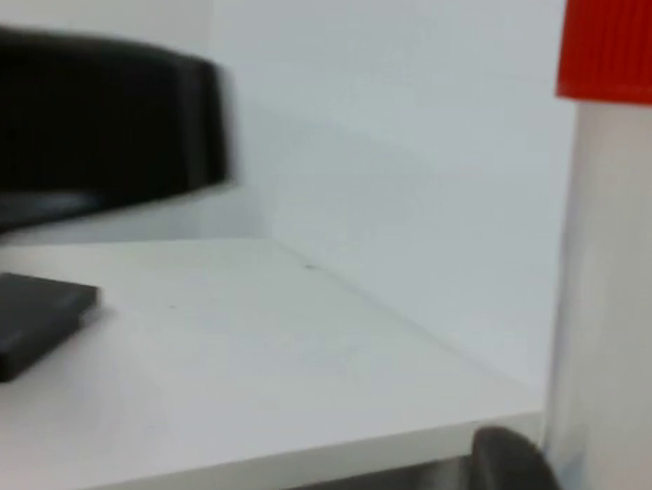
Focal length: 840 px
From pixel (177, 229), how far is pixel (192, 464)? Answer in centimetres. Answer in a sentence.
From pixel (177, 229) to pixel (192, 464) it is 78.7 centimetres.
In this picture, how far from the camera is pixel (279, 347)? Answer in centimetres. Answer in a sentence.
The camera is separated from pixel (279, 347) by 81.6 centimetres.
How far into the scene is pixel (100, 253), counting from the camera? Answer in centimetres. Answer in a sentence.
The camera sees pixel (100, 253) at a depth of 105.6 centimetres.
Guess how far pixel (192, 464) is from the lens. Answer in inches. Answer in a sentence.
From the lens, pixel (192, 464) is about 23.7 inches away.
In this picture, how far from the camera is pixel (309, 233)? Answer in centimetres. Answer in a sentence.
In this image, the depth of pixel (309, 233) is roughly 107.7 centimetres.
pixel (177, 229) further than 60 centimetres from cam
yep
